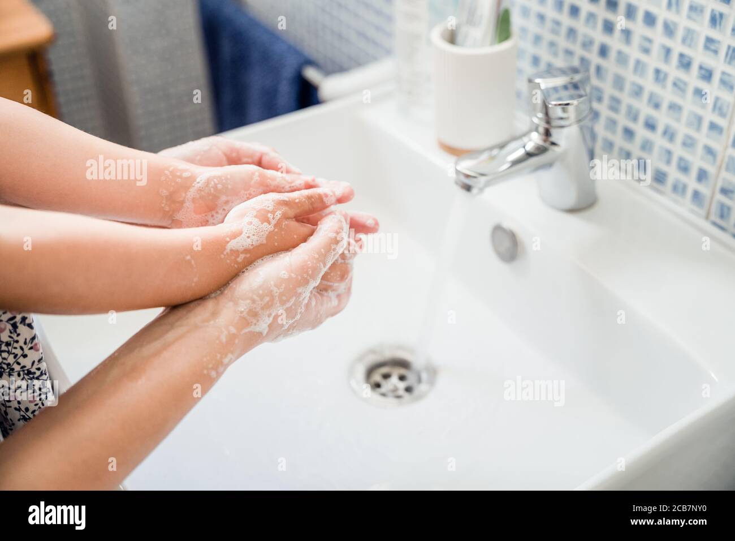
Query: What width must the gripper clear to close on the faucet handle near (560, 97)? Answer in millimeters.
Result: 45 millimeters.
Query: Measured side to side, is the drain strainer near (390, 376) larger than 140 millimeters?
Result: No.
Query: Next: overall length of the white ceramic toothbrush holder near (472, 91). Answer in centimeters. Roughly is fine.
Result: 11 centimeters.
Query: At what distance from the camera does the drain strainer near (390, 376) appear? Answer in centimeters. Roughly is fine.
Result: 90 centimeters.
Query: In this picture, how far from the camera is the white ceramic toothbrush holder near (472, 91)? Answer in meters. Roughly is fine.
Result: 0.91 meters.
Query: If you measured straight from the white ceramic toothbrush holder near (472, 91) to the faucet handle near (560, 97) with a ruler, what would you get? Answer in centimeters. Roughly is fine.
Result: 10 centimeters.
